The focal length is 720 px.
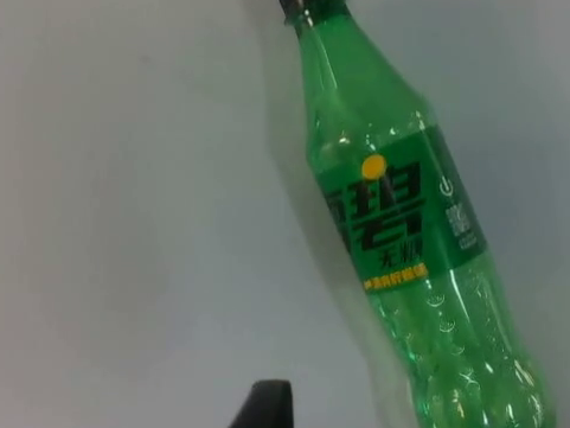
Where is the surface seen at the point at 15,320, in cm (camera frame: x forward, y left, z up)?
(30.4, 11.0, -4.4)

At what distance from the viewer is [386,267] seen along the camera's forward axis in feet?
1.012

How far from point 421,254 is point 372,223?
24mm

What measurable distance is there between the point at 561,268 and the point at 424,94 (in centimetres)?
12.1

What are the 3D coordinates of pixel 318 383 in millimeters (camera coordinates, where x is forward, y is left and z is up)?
(341, -16, -80)

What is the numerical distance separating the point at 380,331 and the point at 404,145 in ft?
0.329

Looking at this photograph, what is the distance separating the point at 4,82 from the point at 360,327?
0.193 m

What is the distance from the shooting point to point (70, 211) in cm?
31.6

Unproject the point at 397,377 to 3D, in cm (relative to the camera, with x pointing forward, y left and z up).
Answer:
(35.3, -5.5, -8.0)

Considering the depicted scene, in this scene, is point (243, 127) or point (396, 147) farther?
point (243, 127)

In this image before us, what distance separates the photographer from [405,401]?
10.5cm

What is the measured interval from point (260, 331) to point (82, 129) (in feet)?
0.391

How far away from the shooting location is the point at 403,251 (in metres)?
0.305

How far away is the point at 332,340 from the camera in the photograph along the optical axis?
346mm

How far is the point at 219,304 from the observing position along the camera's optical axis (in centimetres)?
33.1

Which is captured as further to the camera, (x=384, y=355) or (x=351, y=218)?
(x=384, y=355)

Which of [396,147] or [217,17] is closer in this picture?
[396,147]

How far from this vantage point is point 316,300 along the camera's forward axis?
0.345 m

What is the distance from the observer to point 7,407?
0.985 feet

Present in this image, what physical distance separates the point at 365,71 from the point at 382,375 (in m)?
0.145

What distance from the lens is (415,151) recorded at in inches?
11.92
